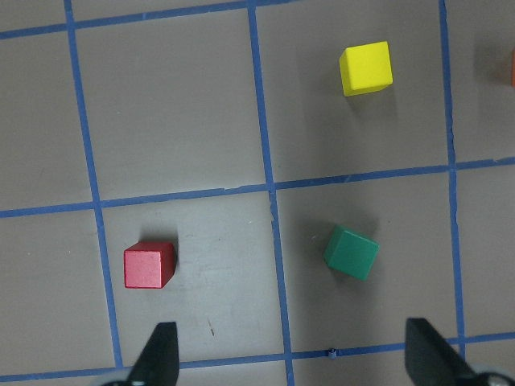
With the gripper opened to 100 millimeters, will the red block located at (149, 261) fit between the fingers? -> Yes.
Let me know the depth of the red block located at (149, 261). Report lengths in mm. Roughly is fine. Tell me briefly. -> 463 millimeters.
